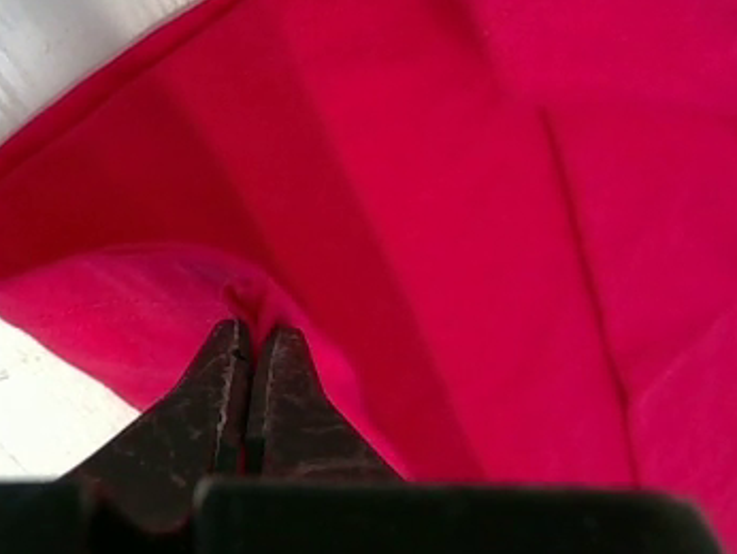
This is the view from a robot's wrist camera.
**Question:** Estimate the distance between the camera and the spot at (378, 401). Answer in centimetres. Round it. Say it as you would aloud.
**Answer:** twenty-eight centimetres

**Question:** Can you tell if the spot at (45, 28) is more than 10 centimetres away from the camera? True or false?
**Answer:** true

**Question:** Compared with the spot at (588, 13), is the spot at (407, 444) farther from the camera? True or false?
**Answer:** true

